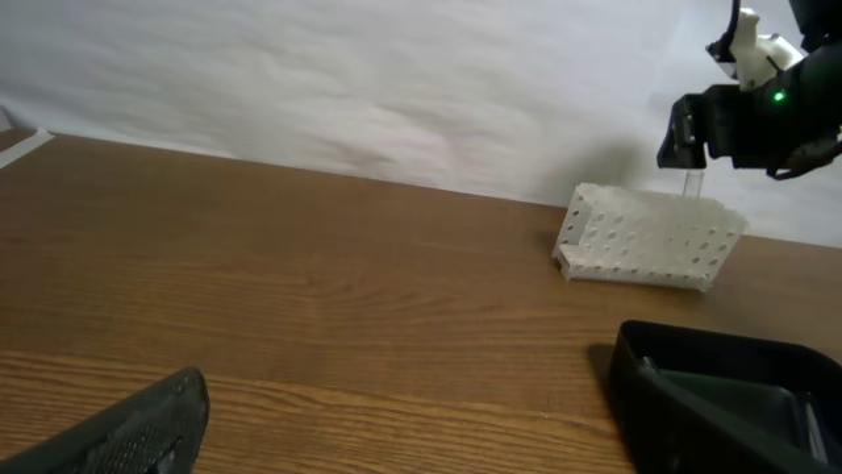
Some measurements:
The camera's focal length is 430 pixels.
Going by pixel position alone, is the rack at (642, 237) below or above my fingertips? In the photo, the rack at (642, 237) is above the fingertips.
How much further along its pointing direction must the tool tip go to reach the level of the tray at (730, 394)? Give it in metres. Around 0.202m to go.
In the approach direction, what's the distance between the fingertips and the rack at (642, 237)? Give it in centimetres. 35.4cm more.
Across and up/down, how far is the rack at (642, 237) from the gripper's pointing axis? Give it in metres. Move 0.226m right and 0.130m down.
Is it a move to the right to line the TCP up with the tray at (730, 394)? yep
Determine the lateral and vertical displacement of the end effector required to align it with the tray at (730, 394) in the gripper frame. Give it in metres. Shift 0.253m right and 0.199m down.
